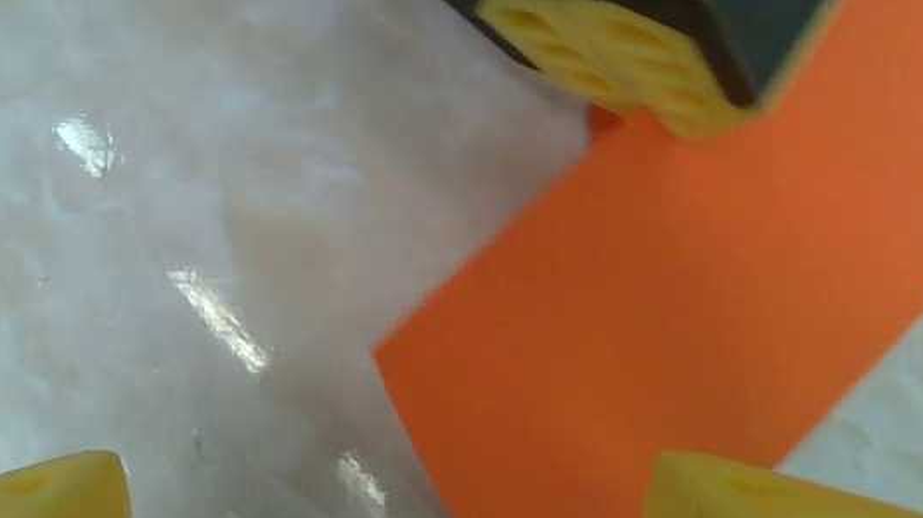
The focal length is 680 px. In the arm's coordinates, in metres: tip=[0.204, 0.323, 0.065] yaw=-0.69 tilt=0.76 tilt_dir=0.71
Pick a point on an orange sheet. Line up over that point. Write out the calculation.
Orange sheet: at (690, 297)
Where the gripper would land: (346, 466)
Gap right in the picture ~ 0.077 m
Gap up in the picture ~ 0.037 m
Picture right, in the arm's axes = (cos(yaw), sin(yaw)) = (cos(-0.69), sin(-0.69)) = (0.771, -0.637)
Picture up, in the arm's axes = (-sin(yaw), cos(yaw)) = (0.637, 0.771)
Move = gap right * picture right + gap up * picture up = 0.077 * (0.771, -0.637) + 0.037 * (0.637, 0.771) = (0.083, -0.021) m
Goal = tip + move = (0.204, 0.323) + (0.083, -0.021) = (0.287, 0.302) m
Length of the move = sqrt(0.083**2 + (-0.021)**2) = 0.086 m
Lined up before moving (within 0.02 m)? 0.086 >= 0.02, so no
